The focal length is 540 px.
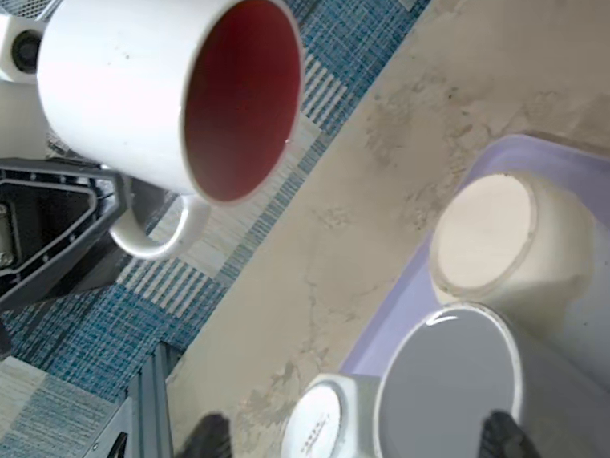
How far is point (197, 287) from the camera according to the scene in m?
0.809

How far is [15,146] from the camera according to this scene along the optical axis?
300 millimetres

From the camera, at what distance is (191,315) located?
821mm

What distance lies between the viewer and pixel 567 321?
0.815ft

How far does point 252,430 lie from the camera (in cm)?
53.1

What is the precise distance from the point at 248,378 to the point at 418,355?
36.3 cm

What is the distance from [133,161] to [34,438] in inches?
28.51

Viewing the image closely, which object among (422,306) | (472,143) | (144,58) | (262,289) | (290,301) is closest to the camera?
(144,58)

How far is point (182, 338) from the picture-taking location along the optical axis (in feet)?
2.725

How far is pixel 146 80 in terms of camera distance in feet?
0.640

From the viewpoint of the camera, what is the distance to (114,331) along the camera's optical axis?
31.41 inches

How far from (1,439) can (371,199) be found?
23.37 inches

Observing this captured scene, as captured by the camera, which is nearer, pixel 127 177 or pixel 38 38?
pixel 127 177

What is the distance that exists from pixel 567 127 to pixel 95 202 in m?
0.327

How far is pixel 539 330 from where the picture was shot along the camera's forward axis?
0.251m

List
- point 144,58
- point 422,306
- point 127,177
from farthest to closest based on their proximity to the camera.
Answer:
point 422,306, point 127,177, point 144,58

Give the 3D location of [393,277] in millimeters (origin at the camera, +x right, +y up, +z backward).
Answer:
(78, -37, -471)

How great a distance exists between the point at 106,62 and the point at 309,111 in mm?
578

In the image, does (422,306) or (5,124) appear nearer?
(5,124)

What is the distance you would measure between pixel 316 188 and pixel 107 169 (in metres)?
0.443

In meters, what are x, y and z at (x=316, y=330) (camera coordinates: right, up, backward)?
(0.013, -0.084, -0.527)

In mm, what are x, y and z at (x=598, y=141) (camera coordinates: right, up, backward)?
(206, 57, -358)
